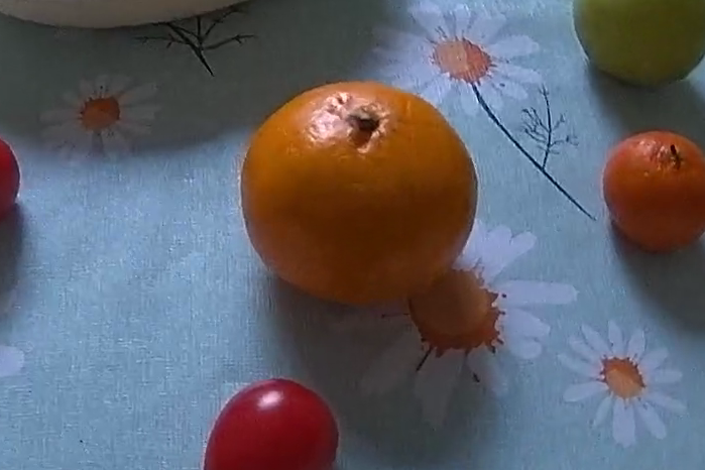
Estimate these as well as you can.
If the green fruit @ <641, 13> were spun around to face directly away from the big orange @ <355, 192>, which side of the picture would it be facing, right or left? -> Right
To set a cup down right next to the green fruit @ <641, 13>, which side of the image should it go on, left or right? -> Right
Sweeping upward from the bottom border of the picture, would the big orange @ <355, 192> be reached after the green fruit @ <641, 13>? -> No
